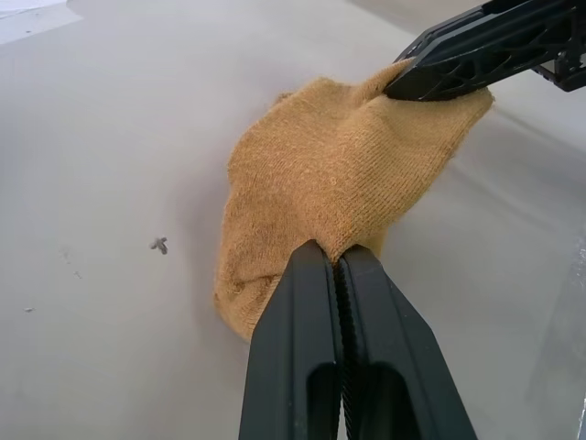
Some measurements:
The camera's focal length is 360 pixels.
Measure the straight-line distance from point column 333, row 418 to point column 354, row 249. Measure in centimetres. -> 3.7
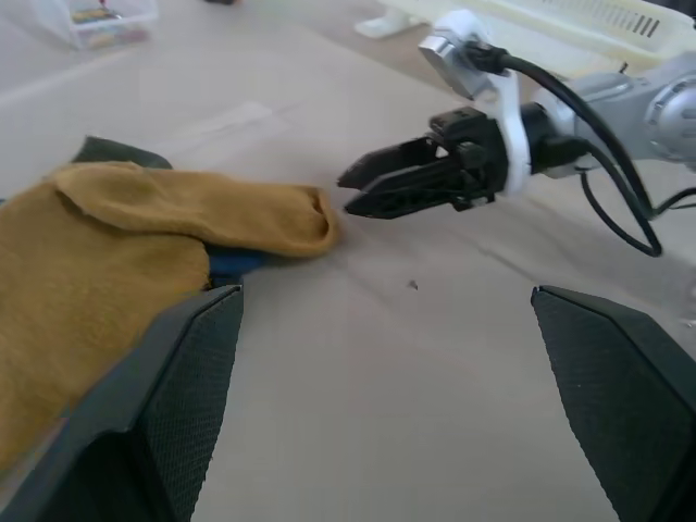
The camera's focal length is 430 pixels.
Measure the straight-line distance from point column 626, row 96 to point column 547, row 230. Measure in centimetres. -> 11.1
